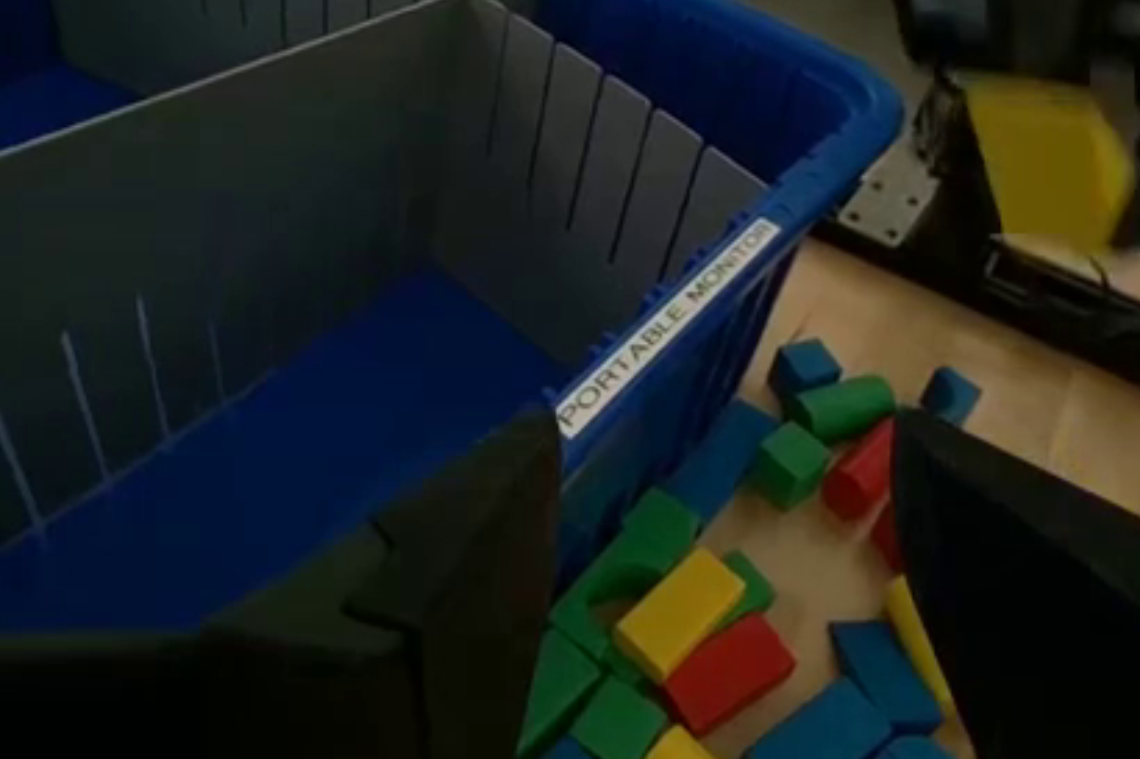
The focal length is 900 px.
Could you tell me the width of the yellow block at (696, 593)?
3.0 cm.
